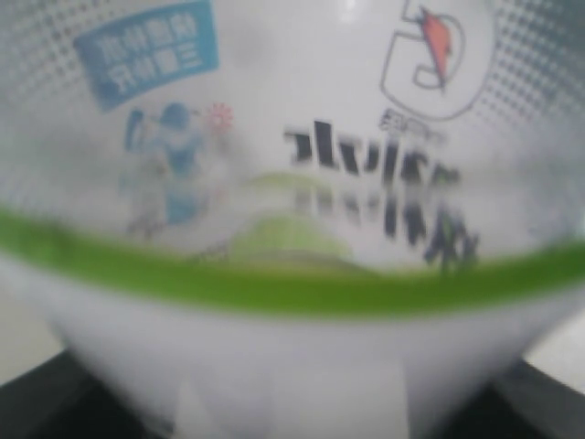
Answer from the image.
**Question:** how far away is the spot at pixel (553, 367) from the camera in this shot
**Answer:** 190 millimetres

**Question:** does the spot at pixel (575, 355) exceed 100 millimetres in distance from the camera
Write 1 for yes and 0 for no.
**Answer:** 1

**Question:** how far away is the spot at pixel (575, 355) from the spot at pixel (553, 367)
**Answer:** 14 millimetres

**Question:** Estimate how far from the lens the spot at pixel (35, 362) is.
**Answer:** 187 millimetres

